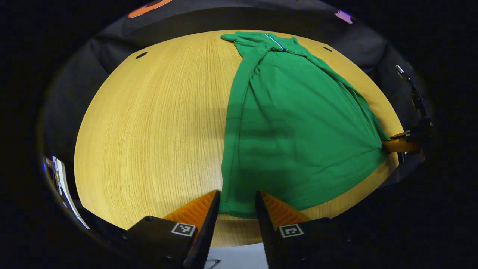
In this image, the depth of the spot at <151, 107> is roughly 16.5 cm.
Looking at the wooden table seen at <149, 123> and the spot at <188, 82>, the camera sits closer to the wooden table seen at <149, 123>.
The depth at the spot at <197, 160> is 13.8 cm.
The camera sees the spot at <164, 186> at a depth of 12.3 cm.
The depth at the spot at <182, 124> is 15.5 cm.
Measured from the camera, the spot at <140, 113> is 16.0 cm away.
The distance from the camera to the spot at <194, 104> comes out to 16.8 cm.
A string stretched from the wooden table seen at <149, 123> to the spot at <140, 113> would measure 4.1 cm.
